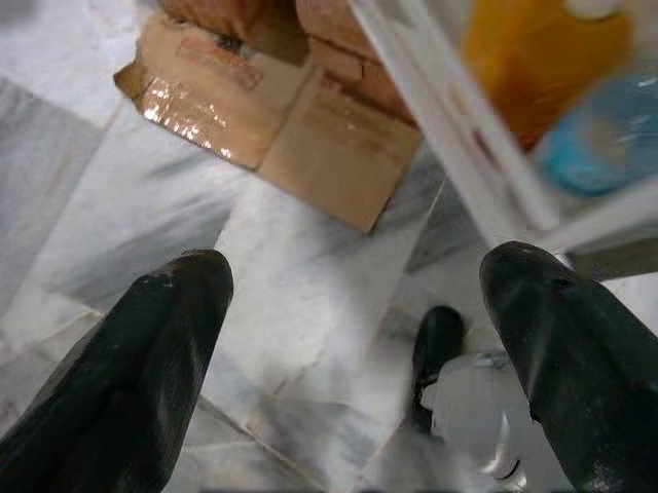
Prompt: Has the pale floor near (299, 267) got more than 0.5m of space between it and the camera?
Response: yes

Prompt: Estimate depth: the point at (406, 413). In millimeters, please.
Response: approx. 641mm

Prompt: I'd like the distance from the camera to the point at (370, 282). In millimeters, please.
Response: approx. 670mm

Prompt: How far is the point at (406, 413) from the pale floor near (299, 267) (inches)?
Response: approx. 11.2in

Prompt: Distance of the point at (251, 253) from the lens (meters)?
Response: approx. 0.702m

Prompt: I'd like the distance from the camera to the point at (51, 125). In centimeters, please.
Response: approx. 79.0cm

